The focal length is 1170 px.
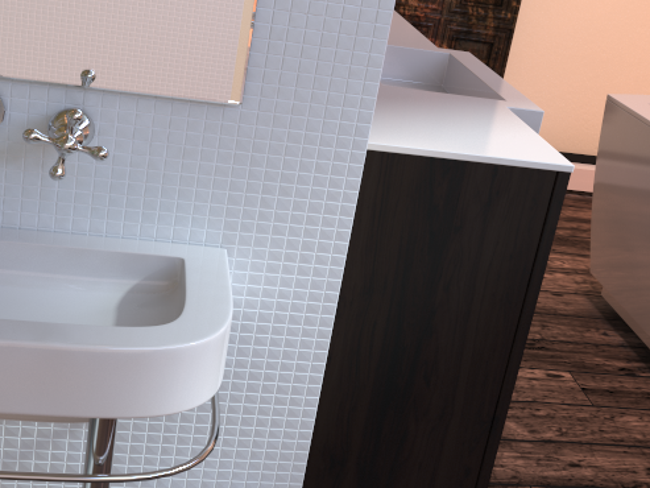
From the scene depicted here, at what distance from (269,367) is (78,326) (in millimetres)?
426

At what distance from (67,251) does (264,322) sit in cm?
28

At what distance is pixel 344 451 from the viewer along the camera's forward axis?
1963mm

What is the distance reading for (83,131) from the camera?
136 centimetres

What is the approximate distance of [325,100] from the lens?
1455mm

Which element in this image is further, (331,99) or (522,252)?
(522,252)

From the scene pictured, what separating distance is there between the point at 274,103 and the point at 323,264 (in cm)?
23

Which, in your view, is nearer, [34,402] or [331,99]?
[34,402]

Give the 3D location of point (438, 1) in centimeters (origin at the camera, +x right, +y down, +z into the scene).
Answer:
(47, -101, 486)

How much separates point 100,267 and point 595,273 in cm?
255

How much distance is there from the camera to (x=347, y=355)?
1885 millimetres

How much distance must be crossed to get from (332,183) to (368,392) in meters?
0.53

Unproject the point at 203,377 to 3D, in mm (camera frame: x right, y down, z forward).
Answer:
(-129, 143, 1255)

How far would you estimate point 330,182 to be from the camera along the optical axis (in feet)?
4.91

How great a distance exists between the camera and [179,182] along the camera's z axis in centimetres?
148

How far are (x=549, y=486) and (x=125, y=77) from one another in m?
1.58

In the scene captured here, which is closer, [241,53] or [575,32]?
[241,53]

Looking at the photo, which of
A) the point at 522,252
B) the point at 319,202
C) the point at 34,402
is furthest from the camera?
the point at 522,252

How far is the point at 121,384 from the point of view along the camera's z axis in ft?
3.95

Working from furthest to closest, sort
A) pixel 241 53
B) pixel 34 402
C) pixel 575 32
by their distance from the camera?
pixel 575 32 > pixel 241 53 > pixel 34 402

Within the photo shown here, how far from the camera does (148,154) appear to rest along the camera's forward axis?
1.46 meters

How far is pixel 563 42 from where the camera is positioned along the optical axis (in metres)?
5.05

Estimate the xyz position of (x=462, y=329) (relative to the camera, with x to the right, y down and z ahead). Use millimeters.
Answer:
(223, 138, 1889)
